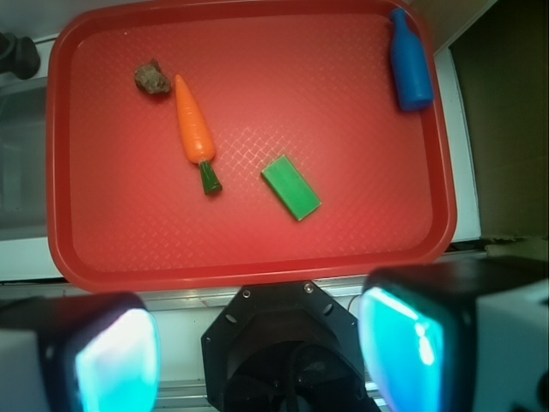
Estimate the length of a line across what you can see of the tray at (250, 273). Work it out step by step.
True size ~ 40.3 cm
Opposite edges: (46, 152), (444, 127)
Size in the image = sqrt((444 - 46)**2 + (152 - 127)**2) = 399 px
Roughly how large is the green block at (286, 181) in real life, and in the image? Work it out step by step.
True size ~ 6.3 cm
Opposite edges: (272, 163), (311, 213)
Size in the image = sqrt((311 - 272)**2 + (213 - 163)**2) = 63 px
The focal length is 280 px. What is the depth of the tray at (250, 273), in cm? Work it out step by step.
Distance = focal length * true size / size in the image = 280 * 40.3 / 399 = 28.3 cm
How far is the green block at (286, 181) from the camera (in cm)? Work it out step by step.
Distance = focal length * true size / size in the image = 280 * 6.3 / 63 = 28.0 cm
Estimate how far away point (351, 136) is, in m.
0.293
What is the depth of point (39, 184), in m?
0.293
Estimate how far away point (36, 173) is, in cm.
29.4
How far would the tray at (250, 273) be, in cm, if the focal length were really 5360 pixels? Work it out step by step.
Distance = focal length * true size / size in the image = 5360 * 40.3 / 399 = 541.4 cm
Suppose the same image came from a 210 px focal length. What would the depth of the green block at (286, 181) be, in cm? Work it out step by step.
Distance = focal length * true size / size in the image = 210 * 6.3 / 63 = 21.0 cm
